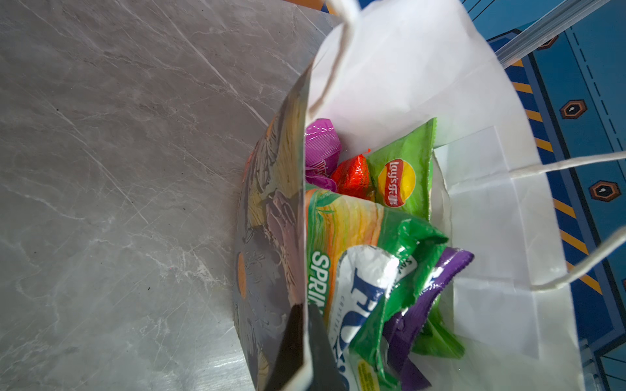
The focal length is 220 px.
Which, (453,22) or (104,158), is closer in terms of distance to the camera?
(453,22)

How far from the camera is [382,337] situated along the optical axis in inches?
5.82

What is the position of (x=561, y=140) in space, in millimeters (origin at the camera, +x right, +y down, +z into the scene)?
(663, -124, 569)

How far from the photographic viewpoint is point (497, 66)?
129 mm

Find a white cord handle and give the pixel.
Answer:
(558, 165)

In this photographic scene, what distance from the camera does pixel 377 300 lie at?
104 mm

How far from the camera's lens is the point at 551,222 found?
0.127m

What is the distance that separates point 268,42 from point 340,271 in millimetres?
436

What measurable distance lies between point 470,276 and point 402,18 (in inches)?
6.43

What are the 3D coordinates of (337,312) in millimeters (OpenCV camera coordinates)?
(16, 58, 113)

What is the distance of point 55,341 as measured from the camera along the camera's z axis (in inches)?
9.31

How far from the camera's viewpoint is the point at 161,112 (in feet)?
1.060

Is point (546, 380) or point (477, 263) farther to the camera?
point (477, 263)

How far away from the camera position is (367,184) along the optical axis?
21.3 centimetres

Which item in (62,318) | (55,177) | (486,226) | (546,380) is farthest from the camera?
(55,177)

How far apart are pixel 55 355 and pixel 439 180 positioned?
1.376 feet

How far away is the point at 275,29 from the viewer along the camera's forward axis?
0.426m

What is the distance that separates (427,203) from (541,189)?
0.061 m
